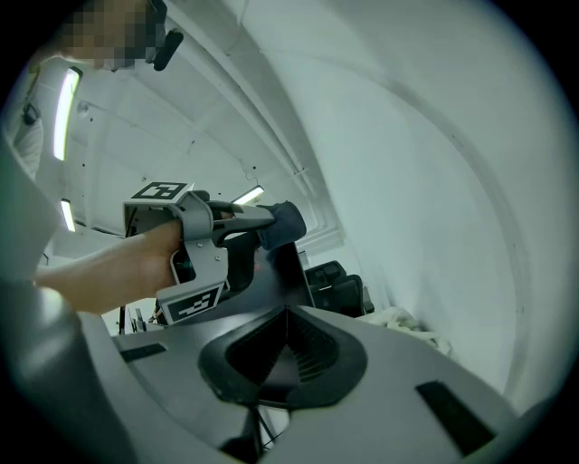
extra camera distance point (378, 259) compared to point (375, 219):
0.24 m
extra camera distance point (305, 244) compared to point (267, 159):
0.97 m
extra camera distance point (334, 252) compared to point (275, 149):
1.43 m
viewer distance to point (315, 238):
3.34 m
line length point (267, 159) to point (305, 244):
2.14 m
